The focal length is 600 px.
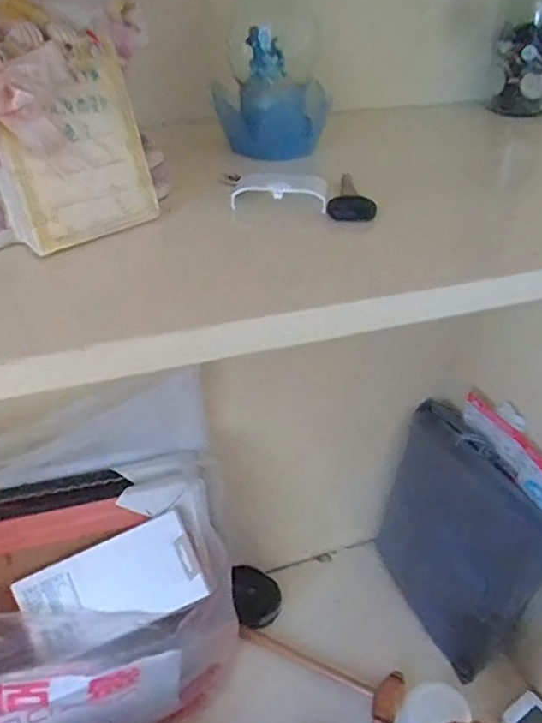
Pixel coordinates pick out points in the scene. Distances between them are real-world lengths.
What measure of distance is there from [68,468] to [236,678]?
34.7 centimetres

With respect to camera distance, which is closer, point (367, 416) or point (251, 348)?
point (251, 348)

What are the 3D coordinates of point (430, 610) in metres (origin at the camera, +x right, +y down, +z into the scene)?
(0.203, 0.317, 0.776)

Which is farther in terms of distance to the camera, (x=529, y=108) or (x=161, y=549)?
(x=161, y=549)

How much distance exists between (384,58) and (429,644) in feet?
2.31

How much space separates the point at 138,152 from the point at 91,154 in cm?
2.6

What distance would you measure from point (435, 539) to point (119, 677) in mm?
386

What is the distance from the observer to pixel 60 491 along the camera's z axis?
62.5cm

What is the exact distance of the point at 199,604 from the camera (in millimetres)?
620

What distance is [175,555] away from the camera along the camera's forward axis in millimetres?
615

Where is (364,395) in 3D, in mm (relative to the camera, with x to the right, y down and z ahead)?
(108, 39, 691)

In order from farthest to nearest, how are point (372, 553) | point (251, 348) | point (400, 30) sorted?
point (372, 553) → point (400, 30) → point (251, 348)

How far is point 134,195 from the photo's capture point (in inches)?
12.41

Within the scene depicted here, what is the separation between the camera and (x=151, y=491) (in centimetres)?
61.8

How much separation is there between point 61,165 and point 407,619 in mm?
730

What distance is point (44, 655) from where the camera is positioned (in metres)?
0.61

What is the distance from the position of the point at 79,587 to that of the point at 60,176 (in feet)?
1.53

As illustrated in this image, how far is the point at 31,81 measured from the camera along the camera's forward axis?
0.830ft

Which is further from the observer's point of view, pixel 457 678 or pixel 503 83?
pixel 457 678

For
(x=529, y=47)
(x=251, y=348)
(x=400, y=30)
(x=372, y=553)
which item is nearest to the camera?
(x=251, y=348)

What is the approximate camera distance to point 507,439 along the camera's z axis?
0.68 meters

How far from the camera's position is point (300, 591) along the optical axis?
2.719 ft

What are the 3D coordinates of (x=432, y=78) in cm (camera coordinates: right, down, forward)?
(16.0, -28.0, 57.7)
